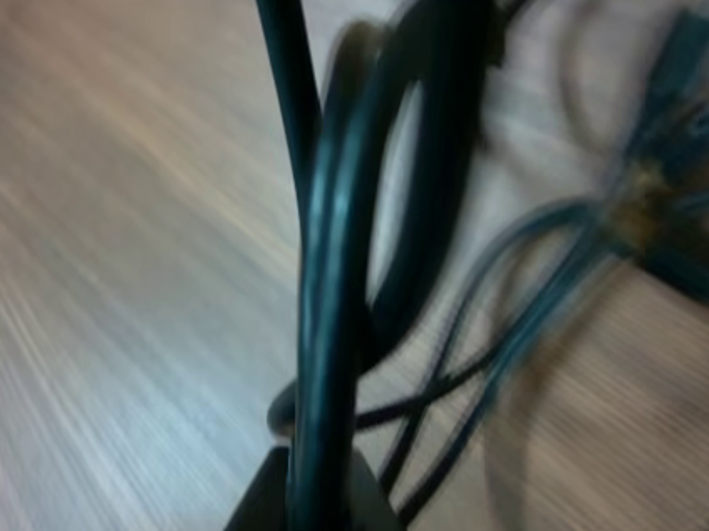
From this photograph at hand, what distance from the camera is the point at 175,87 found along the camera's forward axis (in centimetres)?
29.5

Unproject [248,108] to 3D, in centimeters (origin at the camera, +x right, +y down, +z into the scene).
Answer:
(-5.3, -7.8, 26.8)

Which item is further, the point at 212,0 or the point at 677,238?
the point at 212,0

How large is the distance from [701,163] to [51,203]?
1.106 feet

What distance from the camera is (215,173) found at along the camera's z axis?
0.889ft

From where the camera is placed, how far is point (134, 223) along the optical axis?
0.292 meters

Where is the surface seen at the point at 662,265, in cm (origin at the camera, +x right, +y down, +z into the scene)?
(9.7, 0.0, 17.8)

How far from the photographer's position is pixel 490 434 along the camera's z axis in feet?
0.632

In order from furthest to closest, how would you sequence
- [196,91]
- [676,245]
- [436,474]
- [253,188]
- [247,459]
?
[196,91] → [253,188] → [247,459] → [436,474] → [676,245]

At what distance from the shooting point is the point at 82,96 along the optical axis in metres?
0.333

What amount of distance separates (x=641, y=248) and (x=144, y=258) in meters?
0.229

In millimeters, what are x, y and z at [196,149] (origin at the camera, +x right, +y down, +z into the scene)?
(-83, -60, 280)

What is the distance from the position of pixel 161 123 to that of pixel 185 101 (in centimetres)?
1.9

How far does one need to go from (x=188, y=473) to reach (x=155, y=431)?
0.029 metres

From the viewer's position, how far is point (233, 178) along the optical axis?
0.265 m

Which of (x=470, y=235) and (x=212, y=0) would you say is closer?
(x=470, y=235)

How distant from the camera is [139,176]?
29.6cm

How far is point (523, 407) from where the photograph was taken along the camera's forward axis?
0.621 ft

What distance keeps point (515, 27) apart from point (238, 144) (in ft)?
0.440

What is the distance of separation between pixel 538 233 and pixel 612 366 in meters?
0.050

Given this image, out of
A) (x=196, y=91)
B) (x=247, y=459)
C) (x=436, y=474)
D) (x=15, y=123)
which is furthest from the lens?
(x=15, y=123)

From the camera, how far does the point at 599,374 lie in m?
0.181

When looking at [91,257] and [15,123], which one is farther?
[15,123]
